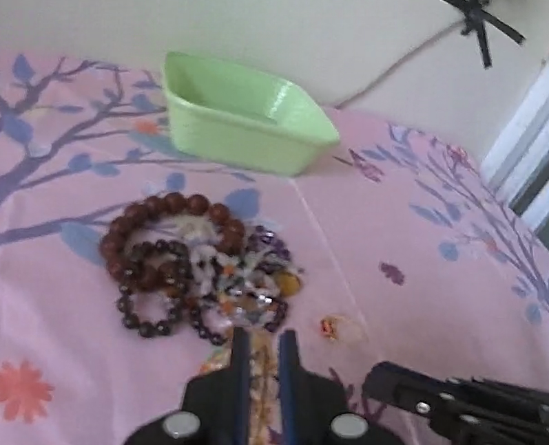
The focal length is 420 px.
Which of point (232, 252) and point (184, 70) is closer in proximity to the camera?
point (232, 252)

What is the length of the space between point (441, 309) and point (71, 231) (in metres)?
0.30

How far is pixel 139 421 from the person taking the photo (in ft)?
0.58

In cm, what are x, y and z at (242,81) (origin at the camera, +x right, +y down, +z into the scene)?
(-3.7, -16.9, 48.7)

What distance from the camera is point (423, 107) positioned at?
65.8cm

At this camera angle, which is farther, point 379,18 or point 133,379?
point 379,18

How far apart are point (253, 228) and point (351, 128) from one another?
1.074 ft

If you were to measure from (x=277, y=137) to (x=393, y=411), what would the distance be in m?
0.24

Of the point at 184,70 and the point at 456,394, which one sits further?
the point at 184,70

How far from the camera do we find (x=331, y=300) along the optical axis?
0.979ft

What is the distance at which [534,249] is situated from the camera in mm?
564

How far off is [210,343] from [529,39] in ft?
2.46

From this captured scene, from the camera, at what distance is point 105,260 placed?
23.6cm

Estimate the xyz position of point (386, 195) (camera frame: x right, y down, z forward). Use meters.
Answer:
(0.128, -0.031, 0.474)

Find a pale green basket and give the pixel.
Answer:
[249,116]

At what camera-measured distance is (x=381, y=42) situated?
549mm

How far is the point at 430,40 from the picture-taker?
0.57m

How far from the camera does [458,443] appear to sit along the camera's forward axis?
155mm
